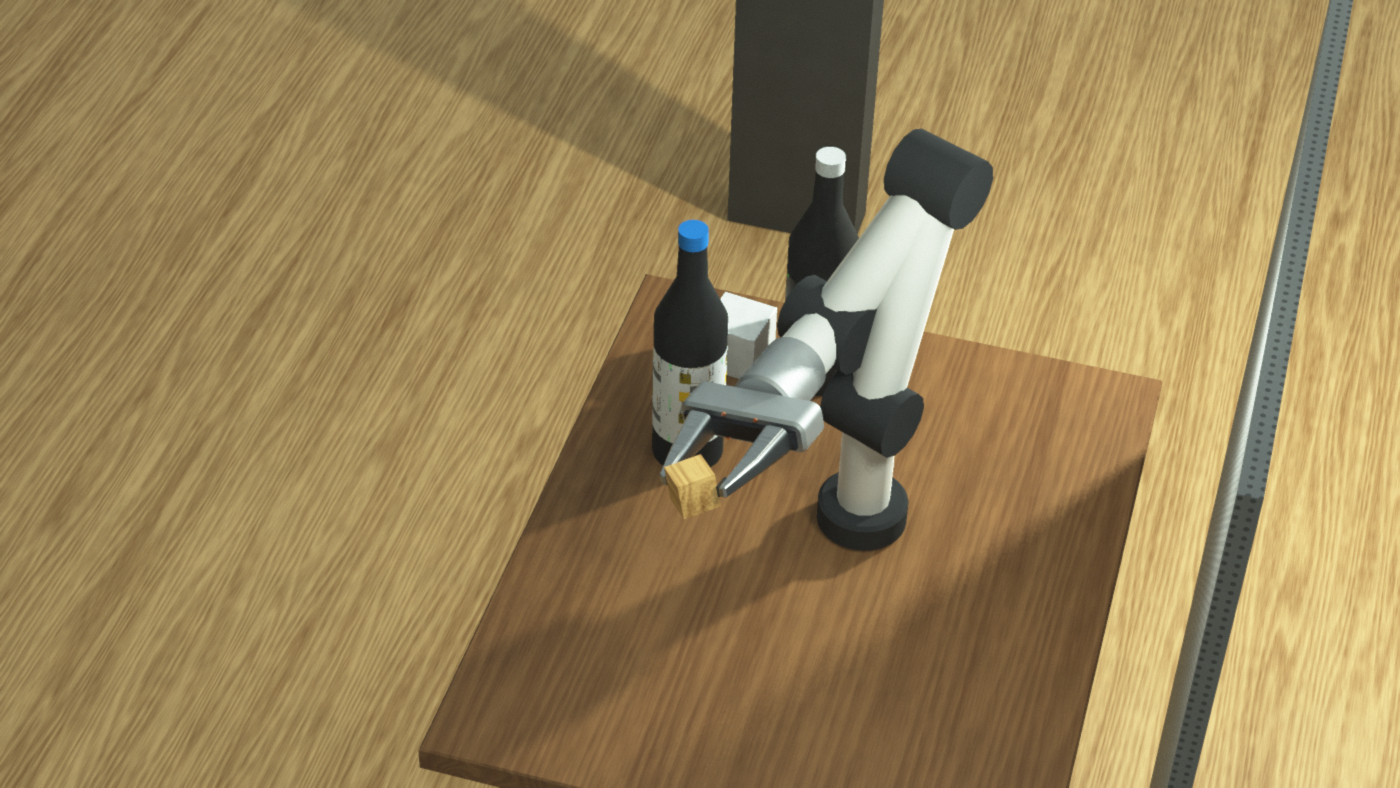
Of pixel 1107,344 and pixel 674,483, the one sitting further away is pixel 1107,344.
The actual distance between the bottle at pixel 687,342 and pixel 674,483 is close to 1 foot.
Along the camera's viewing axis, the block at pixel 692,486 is 7 feet out.
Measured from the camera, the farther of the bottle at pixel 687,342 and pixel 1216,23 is pixel 1216,23.
